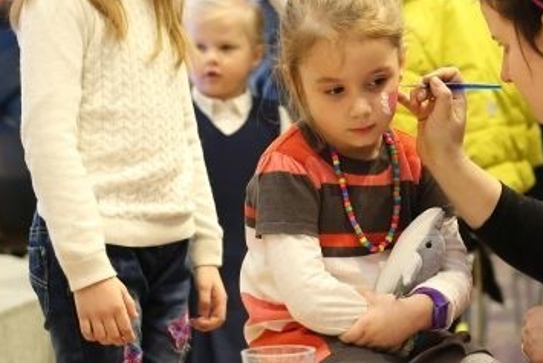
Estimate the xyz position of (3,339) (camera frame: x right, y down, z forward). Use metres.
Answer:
(-0.69, 0.41, 3.81)

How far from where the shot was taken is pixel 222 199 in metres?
3.56

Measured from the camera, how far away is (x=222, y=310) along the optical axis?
2636mm

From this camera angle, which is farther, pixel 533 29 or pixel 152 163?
pixel 152 163

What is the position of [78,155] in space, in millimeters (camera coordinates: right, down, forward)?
(-306, -42, 2308)

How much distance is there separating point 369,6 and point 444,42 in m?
1.39

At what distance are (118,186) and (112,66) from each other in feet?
0.65

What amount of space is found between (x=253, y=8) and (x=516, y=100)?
2.31 feet

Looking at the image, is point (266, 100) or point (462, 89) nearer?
point (462, 89)

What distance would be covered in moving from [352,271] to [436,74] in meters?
0.34

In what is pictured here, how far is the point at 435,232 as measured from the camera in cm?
222

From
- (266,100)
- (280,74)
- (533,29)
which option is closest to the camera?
(533,29)

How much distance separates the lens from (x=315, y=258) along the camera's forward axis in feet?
7.02

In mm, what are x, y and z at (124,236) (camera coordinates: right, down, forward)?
(-241, 90, 2385)

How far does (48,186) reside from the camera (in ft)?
7.48

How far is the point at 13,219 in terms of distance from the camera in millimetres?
5445

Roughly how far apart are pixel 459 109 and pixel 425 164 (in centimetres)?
10

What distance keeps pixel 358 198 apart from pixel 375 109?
0.14m

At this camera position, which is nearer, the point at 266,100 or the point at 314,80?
the point at 314,80

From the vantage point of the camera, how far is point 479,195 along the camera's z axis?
221 cm

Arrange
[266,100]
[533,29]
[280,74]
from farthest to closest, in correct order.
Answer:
1. [266,100]
2. [280,74]
3. [533,29]

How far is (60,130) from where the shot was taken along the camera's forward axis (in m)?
2.29

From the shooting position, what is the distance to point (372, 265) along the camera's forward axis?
2221 millimetres
